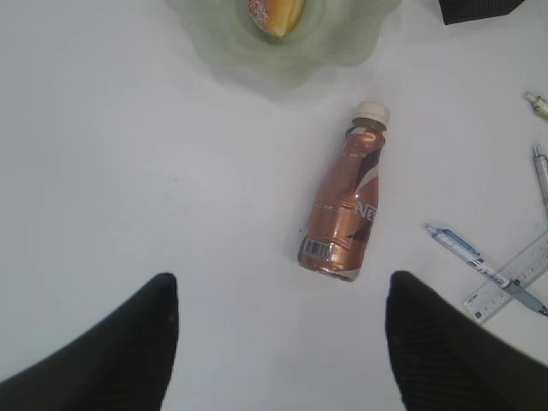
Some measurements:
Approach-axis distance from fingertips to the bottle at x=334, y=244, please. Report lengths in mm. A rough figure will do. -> 218 mm
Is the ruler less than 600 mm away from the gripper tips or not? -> yes
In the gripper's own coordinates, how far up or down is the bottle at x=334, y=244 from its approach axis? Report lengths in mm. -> down by 98 mm
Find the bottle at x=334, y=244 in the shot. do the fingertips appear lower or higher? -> lower
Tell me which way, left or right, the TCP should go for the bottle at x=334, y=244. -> right
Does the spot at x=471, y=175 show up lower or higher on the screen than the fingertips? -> higher
